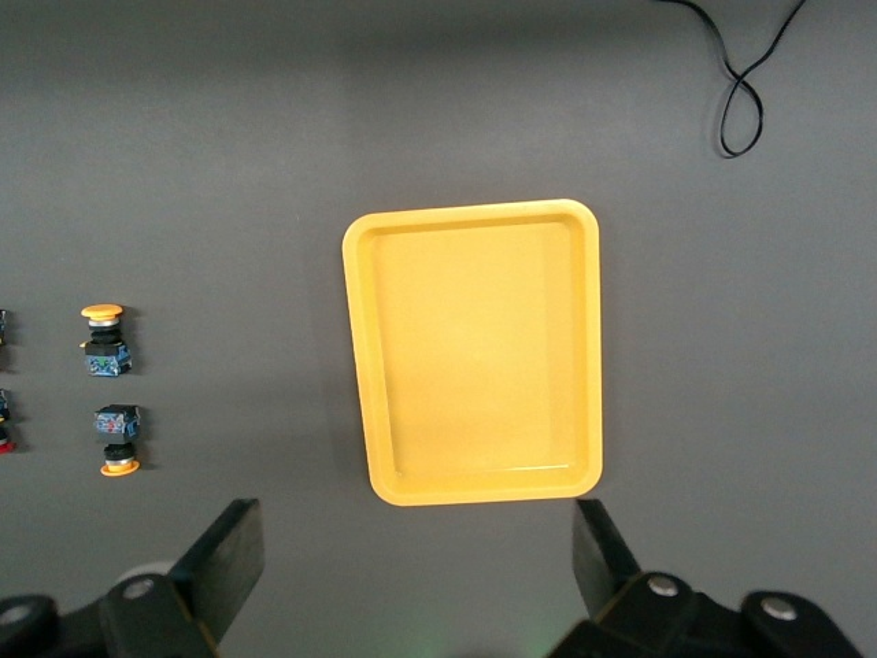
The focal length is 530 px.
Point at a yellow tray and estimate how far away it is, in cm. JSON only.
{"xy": [473, 300], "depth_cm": 58.9}
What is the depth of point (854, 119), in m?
0.535
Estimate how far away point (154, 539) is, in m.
0.675
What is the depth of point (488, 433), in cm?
62.3
